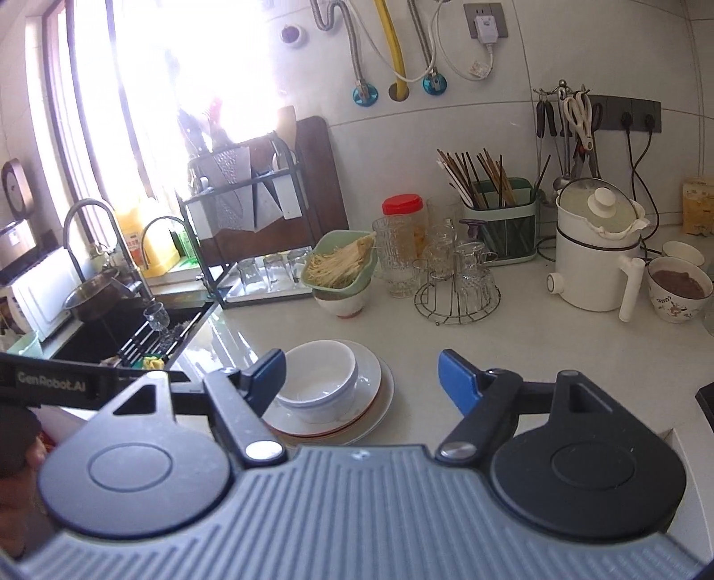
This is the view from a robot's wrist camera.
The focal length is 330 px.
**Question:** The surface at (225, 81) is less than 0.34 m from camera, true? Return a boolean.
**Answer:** false

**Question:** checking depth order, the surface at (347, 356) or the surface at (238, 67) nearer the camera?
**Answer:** the surface at (347, 356)

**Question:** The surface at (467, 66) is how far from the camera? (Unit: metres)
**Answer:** 0.592 m

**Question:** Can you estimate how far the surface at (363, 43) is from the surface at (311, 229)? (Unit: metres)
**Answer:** 0.431 m

